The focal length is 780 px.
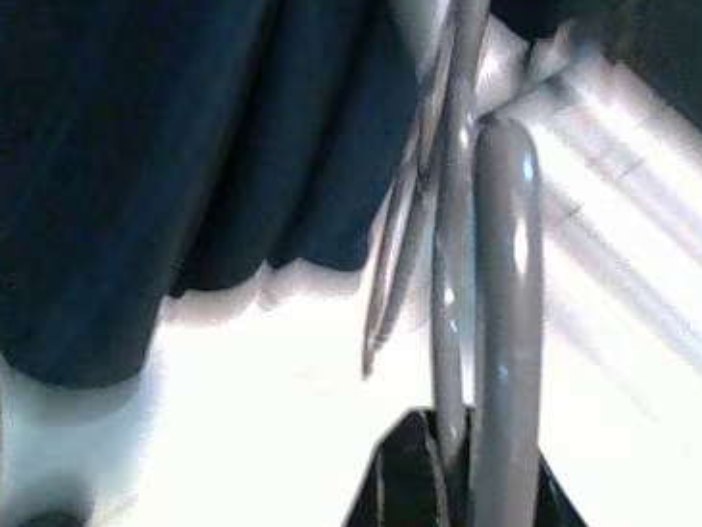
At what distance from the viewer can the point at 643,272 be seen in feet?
3.104

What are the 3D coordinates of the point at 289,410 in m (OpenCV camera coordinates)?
(-0.065, 0.157, 0.828)

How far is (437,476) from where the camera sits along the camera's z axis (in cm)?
8.2

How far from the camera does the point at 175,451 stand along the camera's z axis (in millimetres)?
794

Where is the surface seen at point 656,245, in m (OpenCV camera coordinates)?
(0.385, -0.023, 0.970)

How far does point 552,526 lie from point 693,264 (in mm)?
982

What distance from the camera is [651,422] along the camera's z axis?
858 millimetres

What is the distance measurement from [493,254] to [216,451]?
2.532ft

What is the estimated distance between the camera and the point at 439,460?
0.276 feet

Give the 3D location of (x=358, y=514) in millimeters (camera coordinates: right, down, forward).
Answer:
(1, 26, 78)

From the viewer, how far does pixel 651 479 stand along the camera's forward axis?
827 millimetres

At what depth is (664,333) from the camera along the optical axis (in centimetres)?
91.3

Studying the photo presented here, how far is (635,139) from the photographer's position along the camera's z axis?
1.043 meters

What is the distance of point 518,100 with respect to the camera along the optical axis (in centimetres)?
103.0
